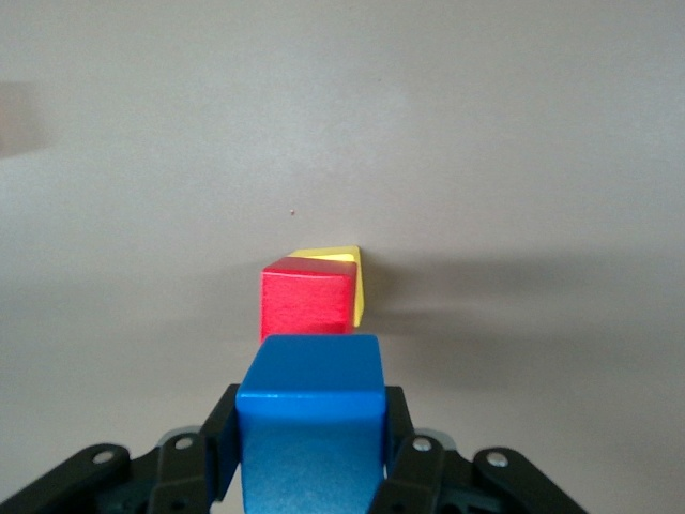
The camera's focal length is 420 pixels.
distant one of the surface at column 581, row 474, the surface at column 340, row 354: surface at column 581, row 474
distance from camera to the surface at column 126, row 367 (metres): 0.35
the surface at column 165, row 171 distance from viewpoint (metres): 0.32
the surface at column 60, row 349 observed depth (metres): 0.35
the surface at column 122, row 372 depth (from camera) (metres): 0.35
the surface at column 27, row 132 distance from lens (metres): 0.33
